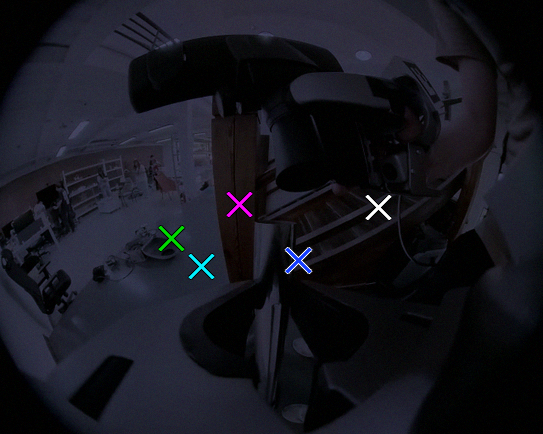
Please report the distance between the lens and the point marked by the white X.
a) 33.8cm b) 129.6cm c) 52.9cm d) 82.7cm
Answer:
c)
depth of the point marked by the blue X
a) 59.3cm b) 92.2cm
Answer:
b)
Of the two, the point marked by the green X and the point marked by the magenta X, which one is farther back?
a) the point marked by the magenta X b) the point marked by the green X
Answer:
b)
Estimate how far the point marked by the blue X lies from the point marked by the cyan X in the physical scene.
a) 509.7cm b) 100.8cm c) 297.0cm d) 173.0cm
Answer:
b)
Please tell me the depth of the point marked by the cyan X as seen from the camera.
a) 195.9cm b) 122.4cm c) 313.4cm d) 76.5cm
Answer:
b)
